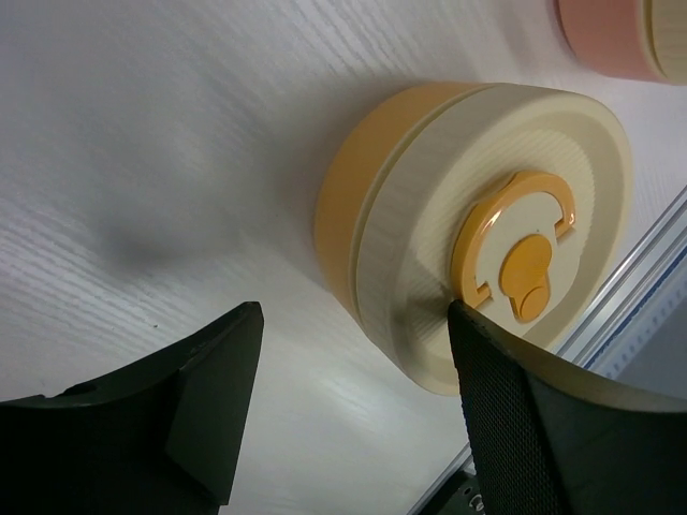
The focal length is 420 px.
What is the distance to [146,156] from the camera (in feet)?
0.442

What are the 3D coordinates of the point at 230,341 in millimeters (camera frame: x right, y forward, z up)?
(-32, 112, -22)

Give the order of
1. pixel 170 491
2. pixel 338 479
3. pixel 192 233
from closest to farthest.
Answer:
1. pixel 170 491
2. pixel 192 233
3. pixel 338 479

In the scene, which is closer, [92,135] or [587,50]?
[92,135]

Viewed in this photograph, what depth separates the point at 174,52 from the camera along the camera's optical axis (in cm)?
12.7

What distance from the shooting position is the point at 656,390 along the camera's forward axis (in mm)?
463

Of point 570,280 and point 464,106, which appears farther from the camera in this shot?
point 570,280

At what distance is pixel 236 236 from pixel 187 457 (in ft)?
0.297

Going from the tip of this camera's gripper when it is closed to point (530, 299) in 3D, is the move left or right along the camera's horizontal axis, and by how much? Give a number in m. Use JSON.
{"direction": "right", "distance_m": 0.067}

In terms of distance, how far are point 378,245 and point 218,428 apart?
2.65 inches

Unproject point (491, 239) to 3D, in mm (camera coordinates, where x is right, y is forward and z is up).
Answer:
(45, 133, 6)

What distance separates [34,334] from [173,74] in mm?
98

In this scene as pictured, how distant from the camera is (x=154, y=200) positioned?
0.463 feet

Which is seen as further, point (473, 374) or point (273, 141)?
point (273, 141)

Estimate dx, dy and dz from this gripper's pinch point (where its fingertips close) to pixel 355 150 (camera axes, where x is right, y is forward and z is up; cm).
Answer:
(0.2, 0.4, 5.8)

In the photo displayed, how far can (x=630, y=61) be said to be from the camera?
7.06 inches

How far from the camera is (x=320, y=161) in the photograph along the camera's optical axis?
0.165 m

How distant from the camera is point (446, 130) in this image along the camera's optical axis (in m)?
0.126

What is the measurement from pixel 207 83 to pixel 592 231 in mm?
151

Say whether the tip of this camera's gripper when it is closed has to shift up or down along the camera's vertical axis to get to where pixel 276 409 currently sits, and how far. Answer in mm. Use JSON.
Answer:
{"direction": "down", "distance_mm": 56}

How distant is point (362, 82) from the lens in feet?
0.523

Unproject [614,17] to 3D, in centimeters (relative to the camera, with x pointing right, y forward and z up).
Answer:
(10.9, 17.0, 9.9)

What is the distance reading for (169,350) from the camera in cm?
9.8

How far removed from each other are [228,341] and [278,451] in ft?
0.449

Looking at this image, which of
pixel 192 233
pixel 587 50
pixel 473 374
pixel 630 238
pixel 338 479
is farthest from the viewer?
pixel 630 238

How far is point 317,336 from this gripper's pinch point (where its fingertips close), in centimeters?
5.7
